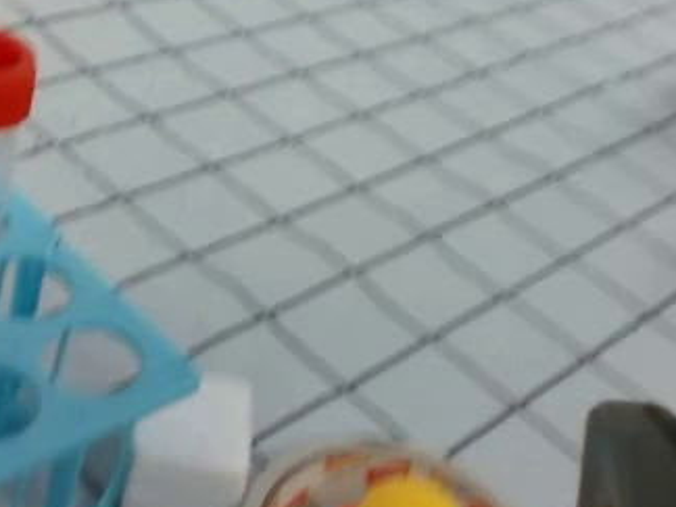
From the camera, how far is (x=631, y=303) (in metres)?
0.535

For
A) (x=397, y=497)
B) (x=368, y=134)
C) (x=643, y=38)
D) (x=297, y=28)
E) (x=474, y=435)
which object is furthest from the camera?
(x=643, y=38)

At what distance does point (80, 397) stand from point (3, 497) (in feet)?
0.152

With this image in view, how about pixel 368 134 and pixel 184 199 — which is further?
pixel 368 134

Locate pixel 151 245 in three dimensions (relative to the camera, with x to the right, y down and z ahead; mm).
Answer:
(-69, -3, 466)

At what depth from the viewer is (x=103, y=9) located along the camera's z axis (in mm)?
613

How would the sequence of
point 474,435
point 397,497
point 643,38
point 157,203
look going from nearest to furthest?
point 397,497 < point 474,435 < point 157,203 < point 643,38

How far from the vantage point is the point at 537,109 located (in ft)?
2.207

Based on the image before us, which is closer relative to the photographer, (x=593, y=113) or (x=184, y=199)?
(x=184, y=199)

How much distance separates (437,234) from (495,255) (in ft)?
0.085

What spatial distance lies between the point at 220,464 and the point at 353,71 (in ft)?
1.092

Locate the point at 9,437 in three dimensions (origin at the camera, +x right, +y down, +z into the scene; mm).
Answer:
(-76, 42, 295)

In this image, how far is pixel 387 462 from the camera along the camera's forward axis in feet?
1.250

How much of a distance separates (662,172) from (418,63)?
0.454ft

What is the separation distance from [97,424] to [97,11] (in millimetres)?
345

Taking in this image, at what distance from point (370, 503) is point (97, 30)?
1.080 feet

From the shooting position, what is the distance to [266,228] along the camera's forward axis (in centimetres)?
49.9

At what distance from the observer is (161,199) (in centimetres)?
49.4

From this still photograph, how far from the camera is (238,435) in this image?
35.4 cm

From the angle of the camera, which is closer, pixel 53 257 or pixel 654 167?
pixel 53 257

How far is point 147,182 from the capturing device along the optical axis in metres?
0.500

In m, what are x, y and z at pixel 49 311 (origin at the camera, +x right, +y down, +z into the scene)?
(-0.082, 0.016, 0.359)

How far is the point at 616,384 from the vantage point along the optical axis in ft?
1.582
